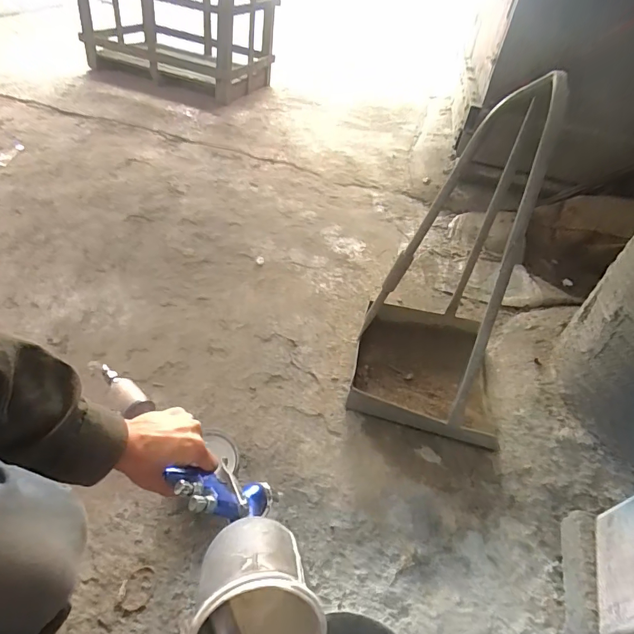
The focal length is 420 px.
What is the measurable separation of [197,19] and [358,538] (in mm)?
2118

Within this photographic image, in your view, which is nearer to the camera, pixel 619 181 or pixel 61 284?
pixel 61 284

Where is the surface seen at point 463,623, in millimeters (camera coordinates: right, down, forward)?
(193, 403, 556)

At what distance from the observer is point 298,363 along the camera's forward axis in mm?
834

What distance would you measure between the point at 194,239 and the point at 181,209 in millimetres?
176

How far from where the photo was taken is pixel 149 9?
6.030 feet

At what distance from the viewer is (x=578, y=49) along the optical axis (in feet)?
3.775

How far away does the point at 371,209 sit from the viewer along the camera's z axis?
4.530 feet

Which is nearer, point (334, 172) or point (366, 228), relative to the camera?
point (366, 228)

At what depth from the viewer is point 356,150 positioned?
1706 mm

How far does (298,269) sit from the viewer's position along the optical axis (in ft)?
3.504

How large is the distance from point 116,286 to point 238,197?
0.531 m

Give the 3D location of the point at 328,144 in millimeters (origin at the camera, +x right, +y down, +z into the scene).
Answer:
(49, -705, 1729)

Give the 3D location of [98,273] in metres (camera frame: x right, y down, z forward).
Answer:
(-0.495, -0.099, 0.958)

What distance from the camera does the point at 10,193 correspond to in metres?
1.145

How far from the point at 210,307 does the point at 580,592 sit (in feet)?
2.574

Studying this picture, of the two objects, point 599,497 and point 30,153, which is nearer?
point 599,497

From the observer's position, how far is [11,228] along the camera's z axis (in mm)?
1049

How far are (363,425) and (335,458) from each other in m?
0.083

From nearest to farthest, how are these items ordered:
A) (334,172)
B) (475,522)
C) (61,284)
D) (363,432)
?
(475,522), (363,432), (61,284), (334,172)

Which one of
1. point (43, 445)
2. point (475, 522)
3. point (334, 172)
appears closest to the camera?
point (43, 445)

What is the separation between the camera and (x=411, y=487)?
2.218ft

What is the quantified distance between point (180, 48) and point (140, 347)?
6.455ft
